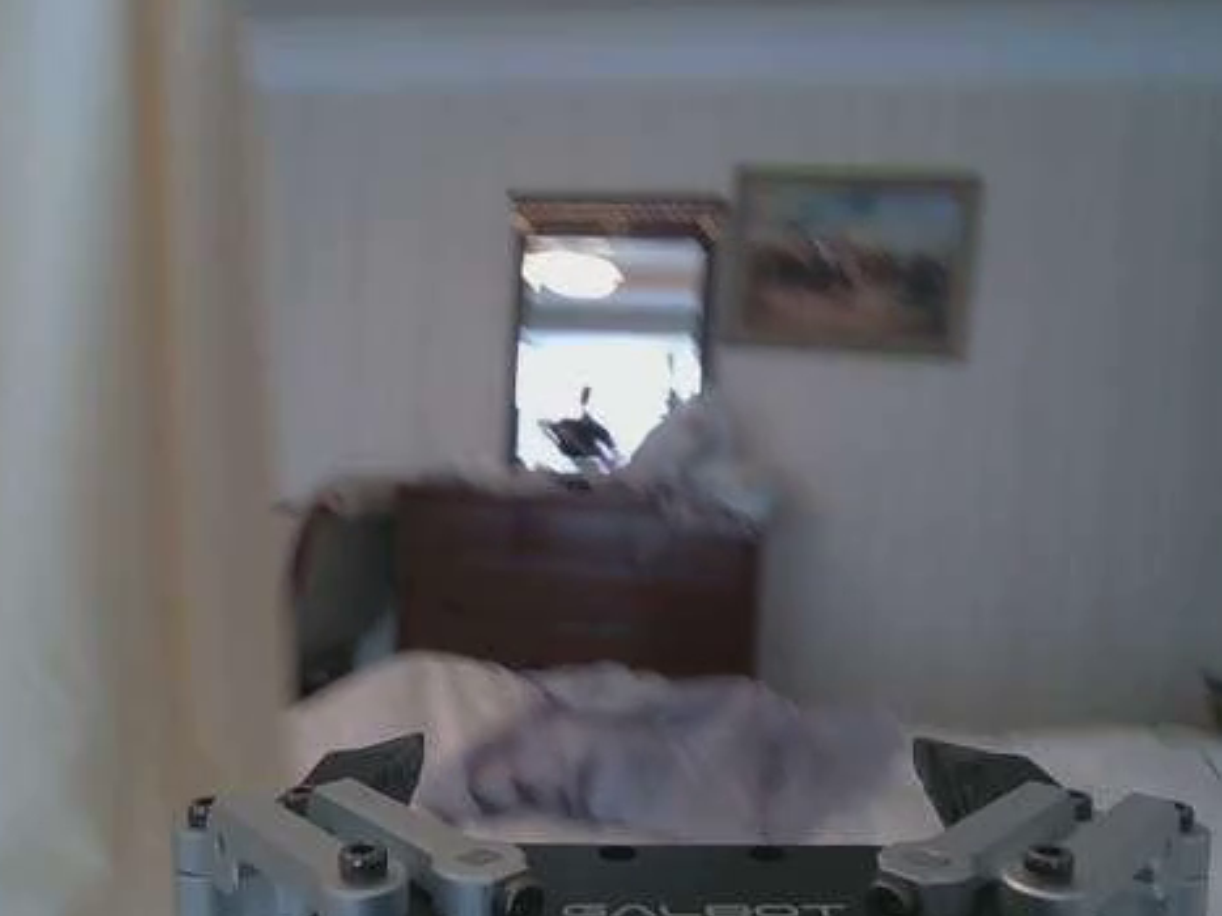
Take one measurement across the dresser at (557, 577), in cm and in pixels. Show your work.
Real size ~ 112.3 cm
Opposite edges: (399, 567), (757, 590)
Apparent size = sqrt((757 - 399)**2 + (590 - 567)**2) = 359 px
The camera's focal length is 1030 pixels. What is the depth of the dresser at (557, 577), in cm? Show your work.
Distance from the camera = focal length * real size / apparent size = 1030 * 112.3 / 359 = 322.2 cm
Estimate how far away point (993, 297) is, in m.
3.367
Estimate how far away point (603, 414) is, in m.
3.599
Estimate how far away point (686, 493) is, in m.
3.088
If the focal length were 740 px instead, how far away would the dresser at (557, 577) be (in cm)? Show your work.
Distance from the camera = focal length * real size / apparent size = 740 * 112.3 / 359 = 231.5 cm
